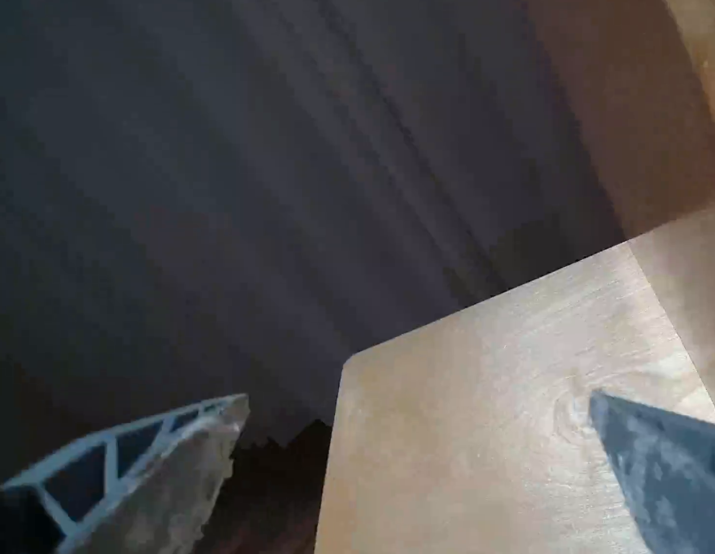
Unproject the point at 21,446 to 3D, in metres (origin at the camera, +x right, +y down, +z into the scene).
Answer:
(-1.224, 0.605, 1.646)

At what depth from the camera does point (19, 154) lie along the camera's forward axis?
112.3 cm

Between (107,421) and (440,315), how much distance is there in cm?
138.5

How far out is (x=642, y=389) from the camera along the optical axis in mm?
351

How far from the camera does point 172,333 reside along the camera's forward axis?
4.729 feet

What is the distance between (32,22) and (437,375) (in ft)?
3.551

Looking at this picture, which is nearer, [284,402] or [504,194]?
[504,194]

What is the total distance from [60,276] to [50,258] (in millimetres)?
62

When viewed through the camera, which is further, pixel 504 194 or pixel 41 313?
pixel 41 313

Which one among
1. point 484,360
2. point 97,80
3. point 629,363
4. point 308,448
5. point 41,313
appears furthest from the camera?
point 308,448

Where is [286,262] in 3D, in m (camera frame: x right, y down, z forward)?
(-0.183, -0.036, 1.221)

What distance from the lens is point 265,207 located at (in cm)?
112.7

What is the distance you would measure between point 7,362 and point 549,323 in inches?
75.30

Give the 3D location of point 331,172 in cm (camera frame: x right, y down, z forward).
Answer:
(-6.2, -22.9, 104.6)

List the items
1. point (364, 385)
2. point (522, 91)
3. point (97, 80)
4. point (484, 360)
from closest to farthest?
point (484, 360), point (364, 385), point (522, 91), point (97, 80)

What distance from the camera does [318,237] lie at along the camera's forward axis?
1.159 m

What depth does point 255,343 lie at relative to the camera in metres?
1.422

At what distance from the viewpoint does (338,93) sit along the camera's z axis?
93.9 centimetres

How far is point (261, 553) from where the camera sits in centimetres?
151.4

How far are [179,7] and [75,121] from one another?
14.88 inches

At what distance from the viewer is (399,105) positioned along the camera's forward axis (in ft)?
3.071

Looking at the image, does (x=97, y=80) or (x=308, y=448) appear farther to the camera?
(x=308, y=448)

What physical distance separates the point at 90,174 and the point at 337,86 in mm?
641
